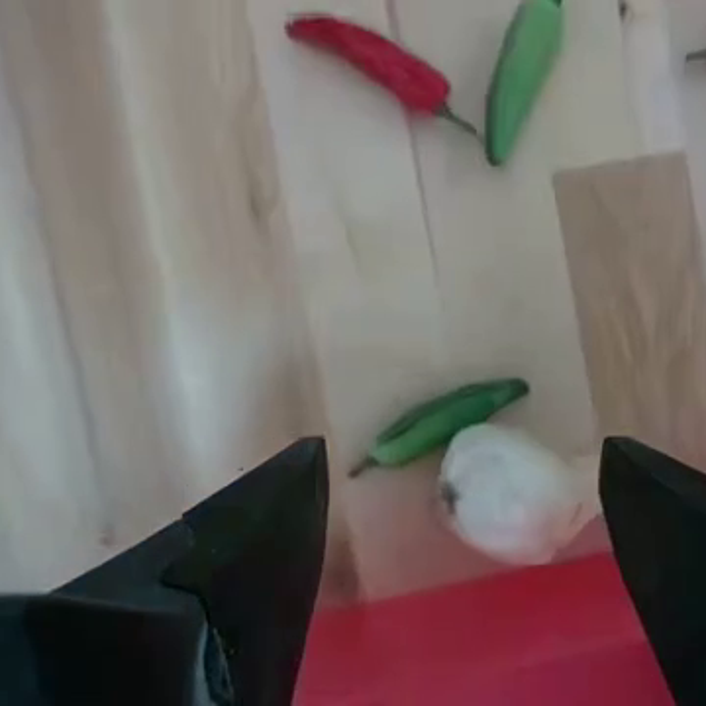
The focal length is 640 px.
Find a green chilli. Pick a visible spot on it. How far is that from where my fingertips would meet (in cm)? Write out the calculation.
Where the fingertips would meet: pixel (465, 471), depth ≈ 11.0 cm
Green chilli: pixel (442, 422), depth ≈ 19.9 cm
Forward = object depth - fingertip depth = 19.9 - 11.0 = 8.9 cm
Right of the fingertips ≈ 0.1 cm
Down from the fingertips ≈ 0.0 cm
Distance = √(forward² + right² + down²) = √(8.9² + 0.1² + 0.0²) = 8.9 cm
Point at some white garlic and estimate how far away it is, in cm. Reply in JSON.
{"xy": [514, 491], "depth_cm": 17.5}
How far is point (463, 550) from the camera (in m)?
0.212
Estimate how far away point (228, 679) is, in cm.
6.4
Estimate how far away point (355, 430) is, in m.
0.209
